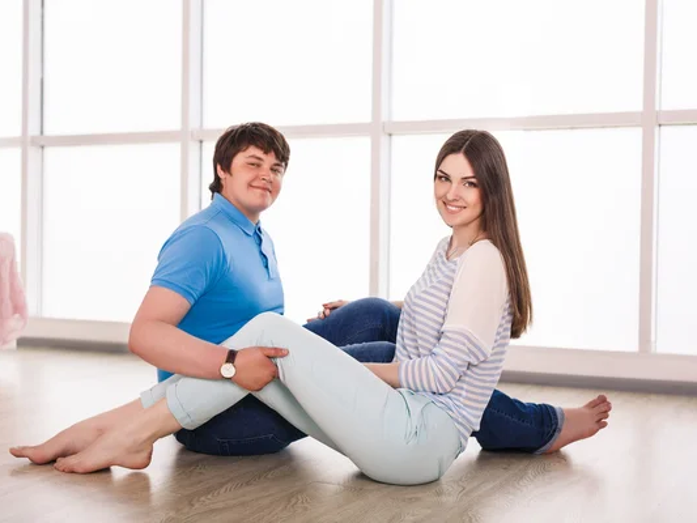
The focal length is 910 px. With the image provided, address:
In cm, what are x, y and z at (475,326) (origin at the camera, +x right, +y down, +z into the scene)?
(26, 13, 187)

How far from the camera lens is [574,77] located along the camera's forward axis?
396cm

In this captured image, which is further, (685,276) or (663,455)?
(685,276)

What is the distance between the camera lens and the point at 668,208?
3.81 m

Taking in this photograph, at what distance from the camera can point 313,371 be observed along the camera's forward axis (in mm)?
1920

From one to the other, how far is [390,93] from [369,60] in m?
0.19

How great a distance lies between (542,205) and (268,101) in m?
1.49

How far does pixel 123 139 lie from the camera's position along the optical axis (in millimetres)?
4812

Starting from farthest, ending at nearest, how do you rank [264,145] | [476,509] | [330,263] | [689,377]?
[330,263] → [689,377] → [264,145] → [476,509]

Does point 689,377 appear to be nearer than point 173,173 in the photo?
Yes

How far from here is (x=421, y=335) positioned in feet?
6.55

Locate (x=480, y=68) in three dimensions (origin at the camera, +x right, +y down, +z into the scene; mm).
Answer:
(596, -871, 4125)

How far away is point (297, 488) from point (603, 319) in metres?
2.26

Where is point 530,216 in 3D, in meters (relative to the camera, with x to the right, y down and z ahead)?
(0.80, -0.20, 4.04)

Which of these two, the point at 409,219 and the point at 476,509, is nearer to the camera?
the point at 476,509

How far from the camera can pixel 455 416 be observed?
1.98m

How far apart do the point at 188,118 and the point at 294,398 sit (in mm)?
2819

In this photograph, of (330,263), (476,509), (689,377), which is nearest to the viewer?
(476,509)

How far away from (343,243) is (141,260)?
1.17 metres

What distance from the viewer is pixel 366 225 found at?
171 inches

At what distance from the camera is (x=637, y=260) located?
385cm

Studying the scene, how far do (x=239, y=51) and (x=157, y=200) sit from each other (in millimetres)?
893

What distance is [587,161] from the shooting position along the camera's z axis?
12.9 feet
